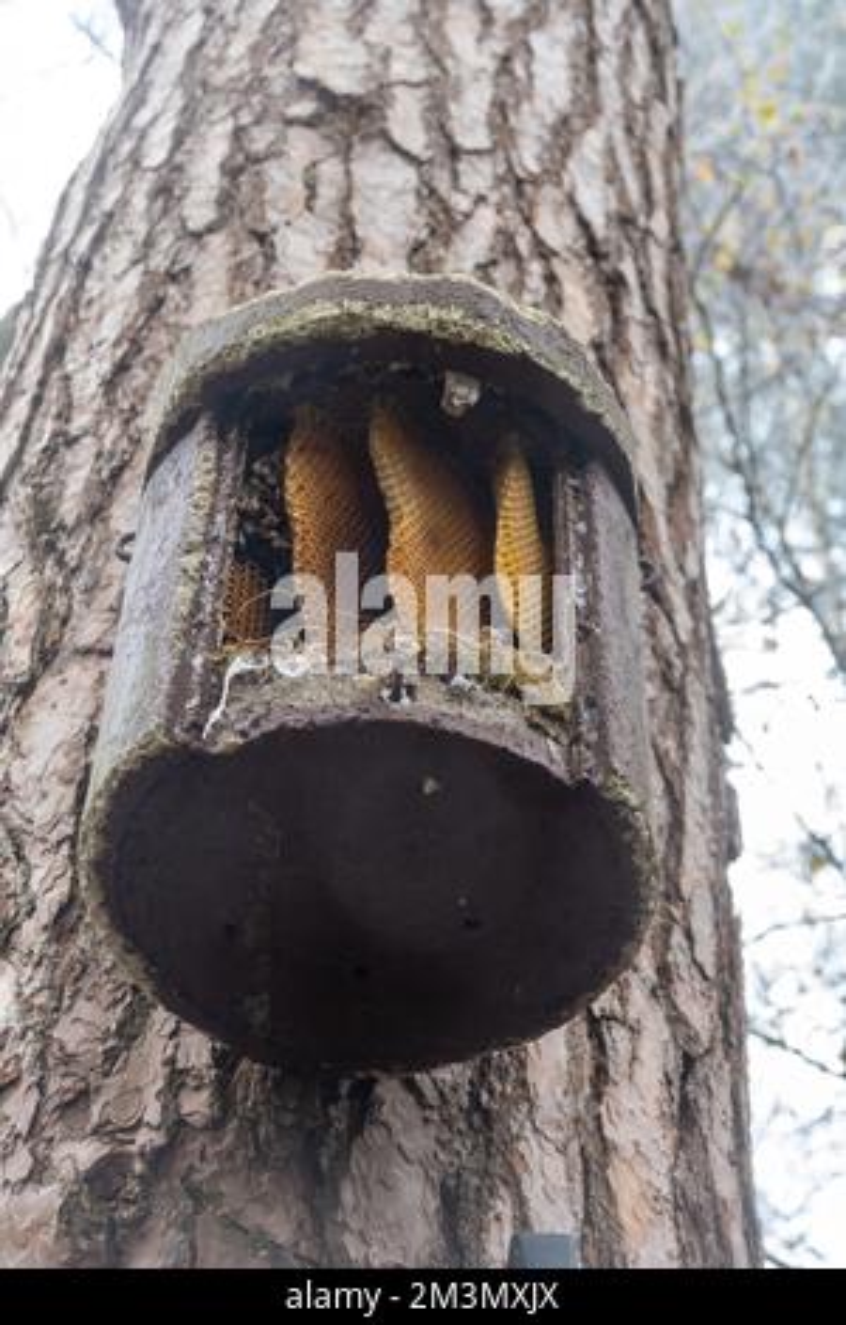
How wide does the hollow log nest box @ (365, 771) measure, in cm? 19.4 cm
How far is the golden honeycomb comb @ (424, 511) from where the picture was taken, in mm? 988 mm
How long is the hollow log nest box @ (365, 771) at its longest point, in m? 0.288 m
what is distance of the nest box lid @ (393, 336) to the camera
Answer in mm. 953 mm
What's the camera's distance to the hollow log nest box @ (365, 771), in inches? 35.1 in
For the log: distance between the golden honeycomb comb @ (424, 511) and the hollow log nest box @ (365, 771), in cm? 13.6 cm
